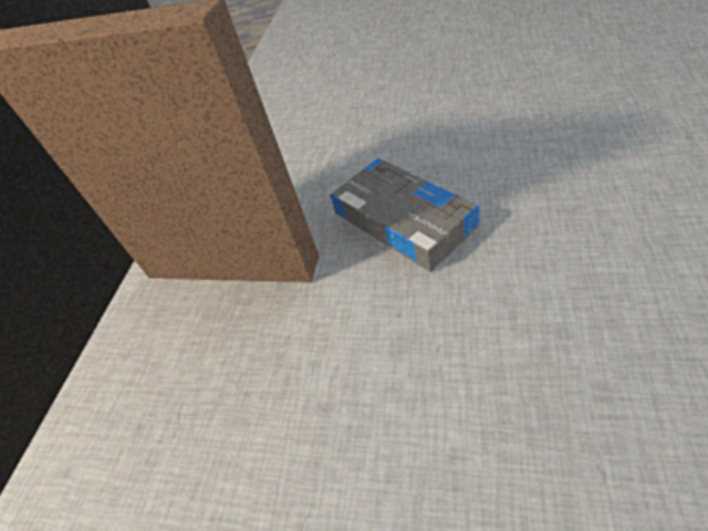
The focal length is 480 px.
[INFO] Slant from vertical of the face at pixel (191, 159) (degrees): 0
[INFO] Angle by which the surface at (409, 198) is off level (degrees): 0
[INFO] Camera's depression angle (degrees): 49
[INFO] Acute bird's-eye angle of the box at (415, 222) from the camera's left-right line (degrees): 46
